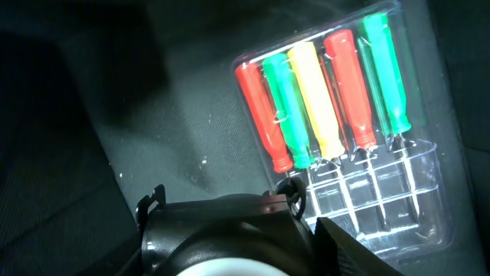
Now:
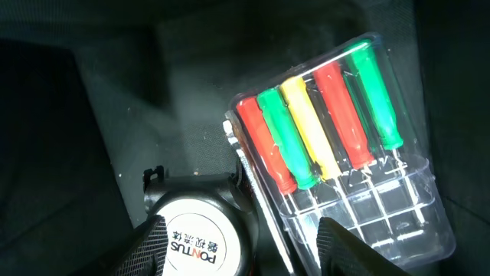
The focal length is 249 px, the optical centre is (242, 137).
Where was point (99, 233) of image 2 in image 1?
[103, 238]
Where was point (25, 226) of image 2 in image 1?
[18, 230]
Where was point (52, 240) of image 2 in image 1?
[51, 246]
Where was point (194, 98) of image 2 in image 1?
[194, 79]
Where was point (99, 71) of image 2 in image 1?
[88, 63]
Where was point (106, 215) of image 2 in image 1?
[110, 218]
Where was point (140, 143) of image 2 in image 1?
[140, 136]
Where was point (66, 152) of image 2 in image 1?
[59, 150]
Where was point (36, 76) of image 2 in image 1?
[18, 66]
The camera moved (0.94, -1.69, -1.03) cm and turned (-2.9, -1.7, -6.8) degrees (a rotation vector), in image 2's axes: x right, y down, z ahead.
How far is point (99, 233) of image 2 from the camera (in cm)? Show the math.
In image 1: (103, 238)
Lens distortion: small
Without the rotation = (103, 238) rotated by (2.9, 1.7, 6.8) degrees = (105, 206)
Parallax in y = 206 - 233 = -27 px
Pixels from centre = 206 - 137 = 69 px
Depth = (focal length × move down - pixels from centre × move ahead) / parallax = (249 × (-1.69) - 69 × (-1.03)) / (-27) = (-420.81 - (-71.07)) / (-27) = -349.74 / (-27) = 13.0 cm
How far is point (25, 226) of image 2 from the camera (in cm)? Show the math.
In image 1: (18, 230)
Lens distortion: small
Without the rotation = (18, 230) rotated by (2.9, 1.7, 6.8) degrees = (26, 188)
Parallax in y = 188 - 226 = -38 px
Pixels from centre = 188 - 137 = 51 px
Depth = (focal length × move down - pixels from centre × move ahead) / parallax = (249 × (-1.69) - 51 × (-1.03)) / (-38) = (-420.81 - (-52.53)) / (-38) = -368.28 / (-38) = 9.7 cm
